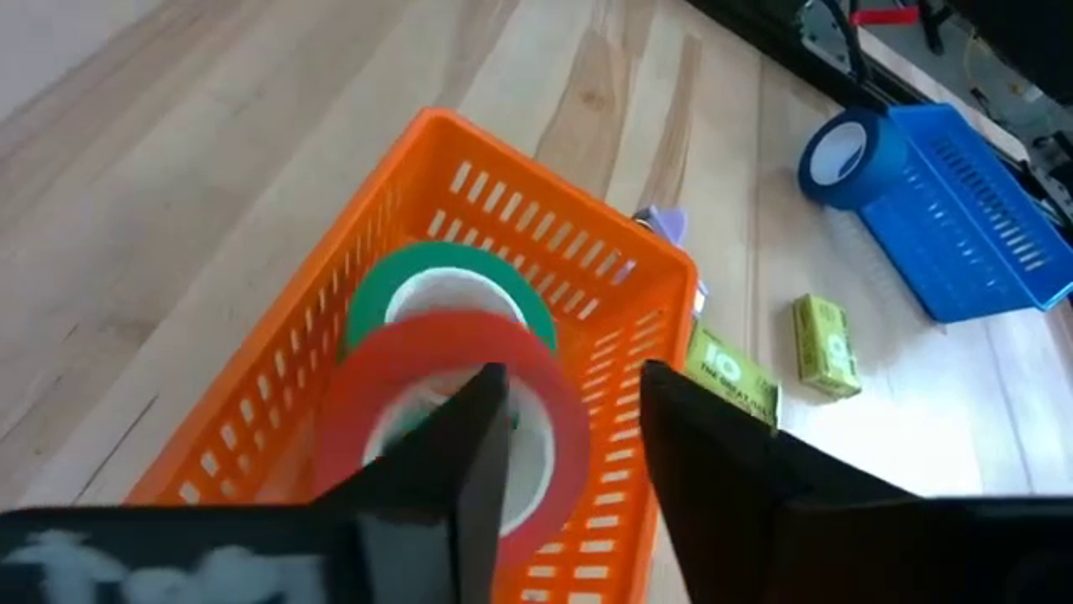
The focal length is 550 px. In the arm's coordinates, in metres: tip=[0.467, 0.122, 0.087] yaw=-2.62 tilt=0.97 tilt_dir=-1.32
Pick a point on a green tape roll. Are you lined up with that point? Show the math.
Green tape roll: pixel (438, 275)
Where the gripper would land, going straight down: (584, 395)
Error right in the picture ≈ -0.026 m
Error up in the picture ≈ 0.047 m
Picture right, in the arm's axes = (cos(yaw), sin(yaw)) = (cos(-2.62), sin(-2.62)) = (-0.867, -0.498)
Picture up, in the arm's axes = (-sin(yaw), cos(yaw)) = (0.498, -0.867)
Move = error right × picture right + error up × picture up = -0.026 × (-0.867, -0.498) + 0.047 × (0.498, -0.867) = (0.046, -0.028) m
Goal = tip + move = (0.467, 0.122) + (0.046, -0.028) = (0.513, 0.094) m
Distance to move = √(0.046² + (-0.028)²) = 0.054 m
Lined up (within 0.02 m)? 0.054 ≥ 0.02, so no
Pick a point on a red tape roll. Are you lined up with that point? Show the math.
Red tape roll: pixel (441, 343)
Where the gripper would land, going straight down: (584, 395)
Error right in the picture ≈ -0.029 m
Error up in the picture ≈ 0.009 m
Picture right, in the arm's axes = (cos(yaw), sin(yaw)) = (cos(-2.62), sin(-2.62)) = (-0.867, -0.498)
Picture up, in the arm's axes = (-sin(yaw), cos(yaw)) = (0.498, -0.867)
Move = error right × picture right + error up × picture up = -0.029 × (-0.867, -0.498) + 0.009 × (0.498, -0.867) = (0.030, 0.007) m
Goal = tip + move = (0.467, 0.122) + (0.030, 0.007) = (0.497, 0.129) m
Distance to move = √(0.030² + 0.007²) = 0.031 m
Lined up (within 0.02 m)? 0.031 ≥ 0.02, so no
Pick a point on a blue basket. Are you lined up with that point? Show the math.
Blue basket: pixel (981, 257)
Where the gripper would land, going straight down: (584, 395)
Error right in the picture ≈ 0.302 m
Error up in the picture ≈ 0.155 m
Picture right, in the arm's axes = (cos(yaw), sin(yaw)) = (cos(-2.62), sin(-2.62)) = (-0.867, -0.498)
Picture up, in the arm's axes = (-sin(yaw), cos(yaw)) = (0.498, -0.867)
Move = error right × picture right + error up × picture up = 0.302 × (-0.867, -0.498) + 0.155 × (0.498, -0.867) = (-0.185, -0.285) m
Goal = tip + move = (0.467, 0.122) + (-0.185, -0.285) = (0.282, -0.163) m
Distance to move = √((-0.185)² + (-0.285)²) = 0.340 m
Lined up (within 0.02 m)? 0.340 ≥ 0.02, so no
